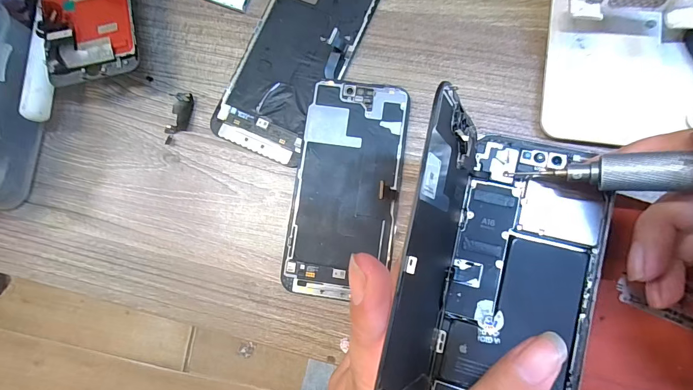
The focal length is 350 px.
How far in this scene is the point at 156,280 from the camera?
237 mm

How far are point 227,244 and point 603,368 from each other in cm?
22.2

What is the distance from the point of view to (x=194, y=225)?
0.24 m

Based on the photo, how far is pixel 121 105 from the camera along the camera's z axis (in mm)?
255

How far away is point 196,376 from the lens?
95.1 cm

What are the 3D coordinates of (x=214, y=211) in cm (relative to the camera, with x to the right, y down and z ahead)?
(-9.1, 1.1, 23.9)

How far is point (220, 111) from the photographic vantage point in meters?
0.25

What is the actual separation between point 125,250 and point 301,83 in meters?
0.17

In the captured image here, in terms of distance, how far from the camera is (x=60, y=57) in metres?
0.23

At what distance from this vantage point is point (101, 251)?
24.1cm

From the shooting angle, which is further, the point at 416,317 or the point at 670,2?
the point at 670,2

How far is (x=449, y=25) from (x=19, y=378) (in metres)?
1.41

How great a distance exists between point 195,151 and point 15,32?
13.2 cm

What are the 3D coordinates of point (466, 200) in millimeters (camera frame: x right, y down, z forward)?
(61, 3, 176)

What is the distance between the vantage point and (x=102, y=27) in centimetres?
22.8

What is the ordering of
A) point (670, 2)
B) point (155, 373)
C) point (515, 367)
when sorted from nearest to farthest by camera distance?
point (515, 367) → point (670, 2) → point (155, 373)

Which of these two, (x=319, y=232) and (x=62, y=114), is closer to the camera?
(x=319, y=232)

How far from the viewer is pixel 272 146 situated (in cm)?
23.9

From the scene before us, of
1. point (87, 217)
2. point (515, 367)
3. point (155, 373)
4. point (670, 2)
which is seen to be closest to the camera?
point (515, 367)

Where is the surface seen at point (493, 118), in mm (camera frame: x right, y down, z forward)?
(97, -51, 231)

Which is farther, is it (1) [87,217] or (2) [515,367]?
(1) [87,217]

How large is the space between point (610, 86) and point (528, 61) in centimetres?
5.1

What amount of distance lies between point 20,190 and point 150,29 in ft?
0.49
